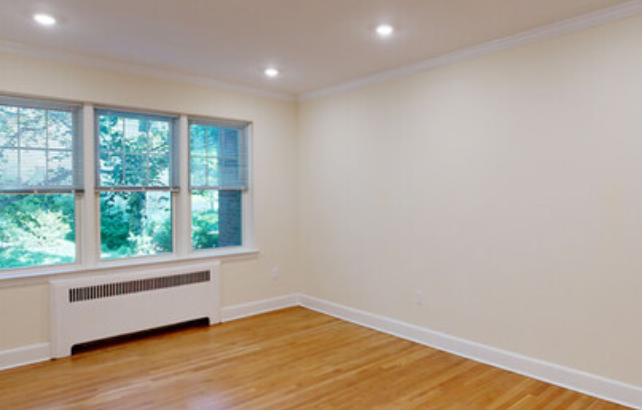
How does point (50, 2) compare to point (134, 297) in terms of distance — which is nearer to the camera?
point (50, 2)

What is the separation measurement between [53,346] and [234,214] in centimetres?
206

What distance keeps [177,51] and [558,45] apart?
298 centimetres

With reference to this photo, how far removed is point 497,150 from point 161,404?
3.00 meters

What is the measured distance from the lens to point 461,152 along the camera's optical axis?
3.72m

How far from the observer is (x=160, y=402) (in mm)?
3027

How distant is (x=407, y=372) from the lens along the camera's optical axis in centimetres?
335

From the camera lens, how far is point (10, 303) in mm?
3871

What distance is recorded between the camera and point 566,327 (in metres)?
2.97

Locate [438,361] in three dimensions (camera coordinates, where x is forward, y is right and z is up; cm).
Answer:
(355, 98, -129)

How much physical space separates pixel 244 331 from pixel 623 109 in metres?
3.76

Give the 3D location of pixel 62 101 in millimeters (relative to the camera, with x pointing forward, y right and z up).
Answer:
(4158, -2116, 846)

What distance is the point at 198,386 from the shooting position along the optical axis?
3.25 m

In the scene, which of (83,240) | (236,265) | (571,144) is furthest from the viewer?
(236,265)

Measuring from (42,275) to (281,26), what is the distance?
2.78 m

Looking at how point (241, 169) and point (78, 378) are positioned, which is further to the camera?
point (241, 169)

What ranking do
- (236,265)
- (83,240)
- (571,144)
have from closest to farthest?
(571,144), (83,240), (236,265)

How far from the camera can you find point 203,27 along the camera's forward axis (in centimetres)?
343

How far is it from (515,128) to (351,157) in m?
1.91

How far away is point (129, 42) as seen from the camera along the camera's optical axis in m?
3.81

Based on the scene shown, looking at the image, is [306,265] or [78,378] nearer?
[78,378]

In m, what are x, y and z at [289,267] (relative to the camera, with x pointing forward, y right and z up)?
(5.48, -0.35, -0.76)

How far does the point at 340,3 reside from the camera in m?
2.94
